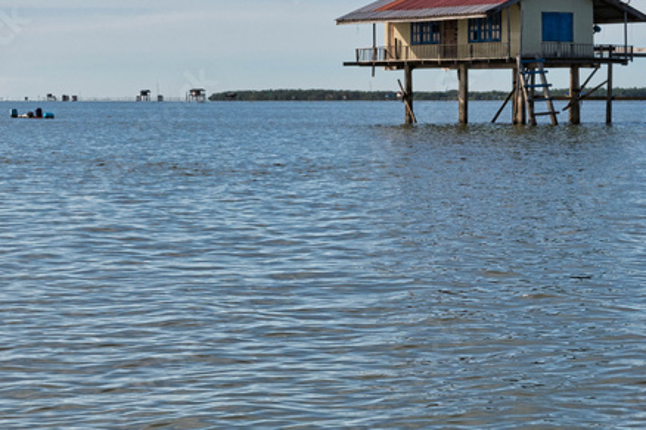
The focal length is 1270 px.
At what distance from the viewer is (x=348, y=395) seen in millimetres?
10870

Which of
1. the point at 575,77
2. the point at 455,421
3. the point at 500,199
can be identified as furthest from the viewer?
the point at 575,77

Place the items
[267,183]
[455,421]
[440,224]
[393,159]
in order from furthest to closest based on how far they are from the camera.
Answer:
1. [393,159]
2. [267,183]
3. [440,224]
4. [455,421]

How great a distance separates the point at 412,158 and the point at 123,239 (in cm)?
2427

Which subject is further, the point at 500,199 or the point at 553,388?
the point at 500,199

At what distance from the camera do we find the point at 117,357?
40.3 ft

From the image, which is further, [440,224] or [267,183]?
[267,183]

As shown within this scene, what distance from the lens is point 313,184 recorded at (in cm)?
3565

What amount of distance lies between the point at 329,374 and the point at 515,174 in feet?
84.8

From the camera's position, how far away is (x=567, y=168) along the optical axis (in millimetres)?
39539

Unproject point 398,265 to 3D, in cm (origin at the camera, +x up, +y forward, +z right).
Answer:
(-75, 1885, 112)

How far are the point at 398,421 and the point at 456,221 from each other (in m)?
14.7

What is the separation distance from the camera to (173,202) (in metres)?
30.5

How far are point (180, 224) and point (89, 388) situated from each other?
14.3 metres

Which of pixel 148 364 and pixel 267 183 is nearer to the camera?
pixel 148 364

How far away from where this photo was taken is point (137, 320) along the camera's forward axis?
47.2 ft

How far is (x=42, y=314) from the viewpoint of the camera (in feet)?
48.4

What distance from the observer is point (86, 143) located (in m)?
70.7

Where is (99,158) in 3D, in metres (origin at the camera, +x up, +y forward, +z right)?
(2.40, 53.11, -9.45)

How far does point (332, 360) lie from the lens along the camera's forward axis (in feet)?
40.2

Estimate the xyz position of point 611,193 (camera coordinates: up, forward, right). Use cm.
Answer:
(54, 3133, 704)

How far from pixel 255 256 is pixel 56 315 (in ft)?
19.3

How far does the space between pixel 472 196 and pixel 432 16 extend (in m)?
34.1
